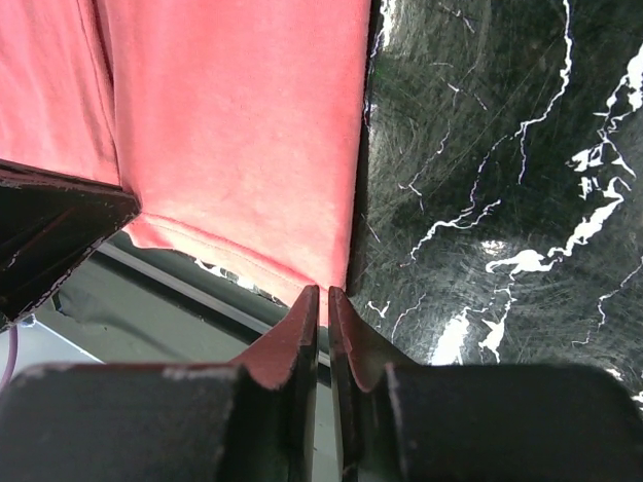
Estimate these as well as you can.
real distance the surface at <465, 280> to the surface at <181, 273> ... 17 centimetres
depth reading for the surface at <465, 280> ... 16 centimetres
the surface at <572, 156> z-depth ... 13 centimetres
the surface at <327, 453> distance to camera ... 26 centimetres
